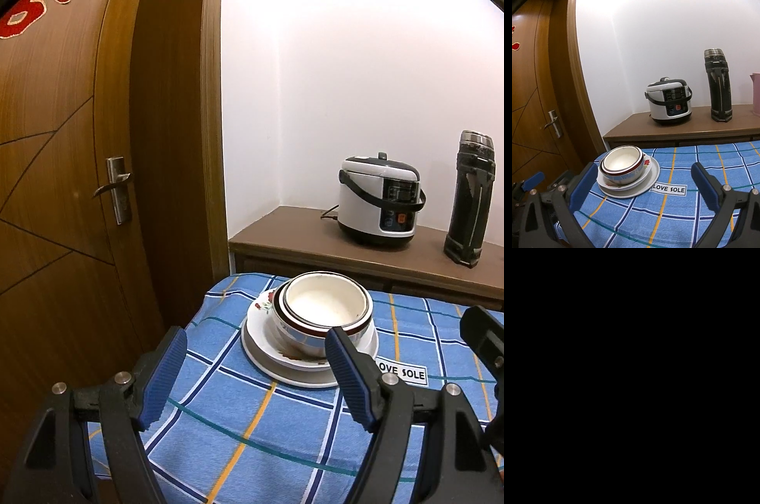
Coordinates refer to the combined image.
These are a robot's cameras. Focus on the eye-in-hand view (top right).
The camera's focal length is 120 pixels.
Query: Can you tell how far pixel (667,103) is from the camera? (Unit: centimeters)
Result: 47.7 centimeters
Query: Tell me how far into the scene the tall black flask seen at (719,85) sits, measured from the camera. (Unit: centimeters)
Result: 36.1 centimeters
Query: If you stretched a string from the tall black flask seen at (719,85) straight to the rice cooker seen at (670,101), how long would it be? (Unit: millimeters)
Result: 226 millimeters
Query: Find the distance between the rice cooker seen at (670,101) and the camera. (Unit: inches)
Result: 18.5 inches
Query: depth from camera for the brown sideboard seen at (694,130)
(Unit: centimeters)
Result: 42.5 centimeters
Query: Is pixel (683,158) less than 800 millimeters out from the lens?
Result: yes
